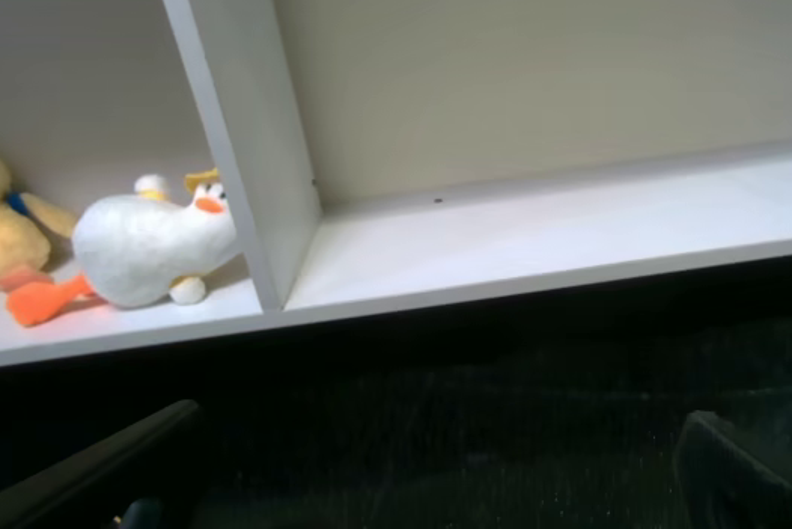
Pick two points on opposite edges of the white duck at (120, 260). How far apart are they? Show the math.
Real span ≈ 7.3 cm
Edge pixels: (112, 197), (126, 306)
Apparent span = √((126 - 112)² + (306 - 197)²) = 110 px
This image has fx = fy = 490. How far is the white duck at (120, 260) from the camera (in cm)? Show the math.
Distance from the camera = focal length · real span / apparent span = 490 · 7.3 / 110 = 32.5 cm
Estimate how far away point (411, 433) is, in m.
0.329
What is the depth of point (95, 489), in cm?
6.7
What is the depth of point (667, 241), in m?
0.330
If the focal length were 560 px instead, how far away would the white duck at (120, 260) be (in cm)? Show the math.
Distance from the camera = focal length · real span / apparent span = 560 · 7.3 / 110 = 37.2 cm
